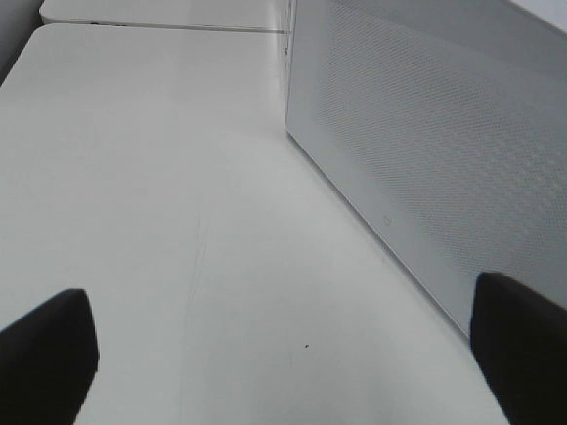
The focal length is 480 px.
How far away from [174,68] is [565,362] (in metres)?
0.605

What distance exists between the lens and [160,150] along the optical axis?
0.519m

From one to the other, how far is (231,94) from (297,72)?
0.140 m

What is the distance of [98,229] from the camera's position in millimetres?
447

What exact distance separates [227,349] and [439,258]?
0.182m

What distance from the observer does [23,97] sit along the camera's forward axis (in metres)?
0.567

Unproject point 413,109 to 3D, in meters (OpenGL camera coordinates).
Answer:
(0.095, 0.075, -0.351)

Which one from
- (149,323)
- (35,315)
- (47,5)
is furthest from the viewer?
(47,5)

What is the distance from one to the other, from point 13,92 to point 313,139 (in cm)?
36.3

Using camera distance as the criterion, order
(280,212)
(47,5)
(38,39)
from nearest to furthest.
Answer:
1. (280,212)
2. (38,39)
3. (47,5)

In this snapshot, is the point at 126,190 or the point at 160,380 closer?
the point at 160,380

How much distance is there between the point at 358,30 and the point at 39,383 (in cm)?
34.3

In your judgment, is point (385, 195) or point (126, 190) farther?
point (126, 190)

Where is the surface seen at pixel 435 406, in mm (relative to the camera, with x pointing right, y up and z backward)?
(111, -142, -359)

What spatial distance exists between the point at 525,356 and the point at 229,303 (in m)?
0.322

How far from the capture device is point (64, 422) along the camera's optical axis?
107mm

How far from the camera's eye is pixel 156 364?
0.368m

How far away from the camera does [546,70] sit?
251 mm

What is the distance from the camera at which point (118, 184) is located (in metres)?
0.485

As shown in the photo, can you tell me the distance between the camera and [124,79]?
1.965ft

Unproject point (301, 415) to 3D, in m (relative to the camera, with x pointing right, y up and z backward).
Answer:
(0.013, -0.144, -0.349)

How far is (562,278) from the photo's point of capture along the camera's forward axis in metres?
0.291

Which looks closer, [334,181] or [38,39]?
[334,181]
